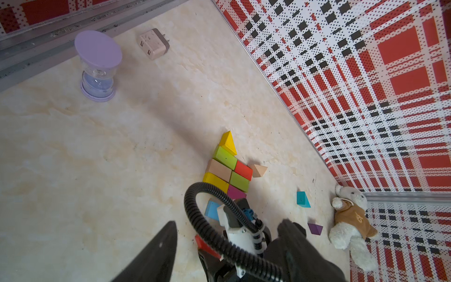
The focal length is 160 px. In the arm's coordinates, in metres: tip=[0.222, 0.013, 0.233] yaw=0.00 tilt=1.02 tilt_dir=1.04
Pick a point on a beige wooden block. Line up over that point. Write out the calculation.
Beige wooden block: pixel (218, 169)
Where the gripper would land: (188, 221)
Gap right in the picture ~ 0.142 m
Gap up in the picture ~ 0.077 m
Picture right, in the arm's axes = (cos(yaw), sin(yaw)) = (cos(0.00), sin(0.00)) = (1.000, 0.000)
Picture up, in the arm's axes = (-sin(yaw), cos(yaw)) = (0.000, 1.000)
Move = gap right * picture right + gap up * picture up = 0.142 * (1.000, 0.000) + 0.077 * (0.000, 1.000) = (0.142, 0.077) m
Target = tip + move = (0.222, 0.013) + (0.142, 0.077) = (0.364, 0.090) m
Distance to move = sqrt(0.142**2 + 0.077**2) = 0.162 m
Lined up before the move (within 0.02 m)? 0.162 >= 0.02, so no
